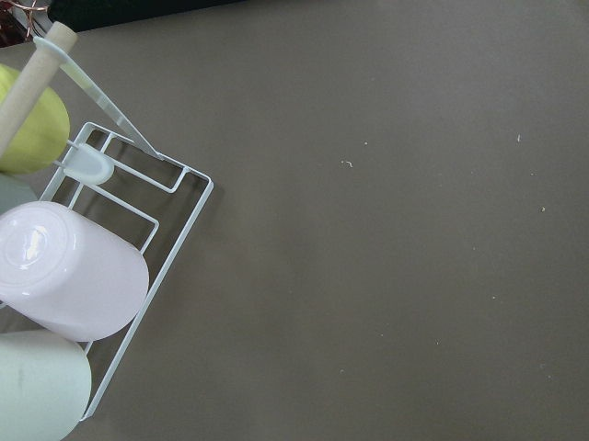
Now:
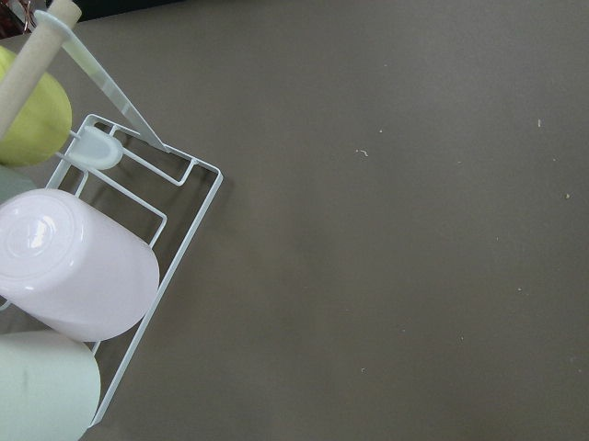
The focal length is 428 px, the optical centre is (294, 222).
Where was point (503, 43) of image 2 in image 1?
[487, 60]
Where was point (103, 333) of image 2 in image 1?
[95, 333]
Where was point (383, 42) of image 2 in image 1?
[370, 57]
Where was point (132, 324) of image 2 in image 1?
[123, 325]
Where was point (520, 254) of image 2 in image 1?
[495, 264]
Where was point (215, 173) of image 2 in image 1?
[206, 180]
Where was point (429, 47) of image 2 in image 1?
[415, 62]
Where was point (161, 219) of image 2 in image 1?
[153, 224]
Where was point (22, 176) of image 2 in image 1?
[21, 184]
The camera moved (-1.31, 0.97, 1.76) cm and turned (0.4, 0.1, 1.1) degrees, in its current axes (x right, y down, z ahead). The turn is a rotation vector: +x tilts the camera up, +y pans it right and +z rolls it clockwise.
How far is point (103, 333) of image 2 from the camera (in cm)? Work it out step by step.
Match in image 1: (95, 333)
Lens distortion: small
Without the rotation = (95, 333) rotated by (-0.4, -0.1, -1.1) degrees = (96, 340)
Disparity in x = 96 − 103 = -7 px, too small to triangulate
Depth ≈ 25.4 cm
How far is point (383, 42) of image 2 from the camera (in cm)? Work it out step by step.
Match in image 1: (370, 57)
Lens distortion: small
Without the rotation = (370, 57) rotated by (-0.4, -0.1, -1.1) degrees = (366, 59)
Disparity in x = 366 − 383 = -17 px
Pixels from centre = 366 − 294 = 72 px
Depth = (focal length × move right − pixels from centre × move ahead) / disparity = (428 × (-1.31) − 72 × 1.76) / (-17) = (-560.68 − 126.72) / (-17) = -687.4 / (-17) = 40.4 cm
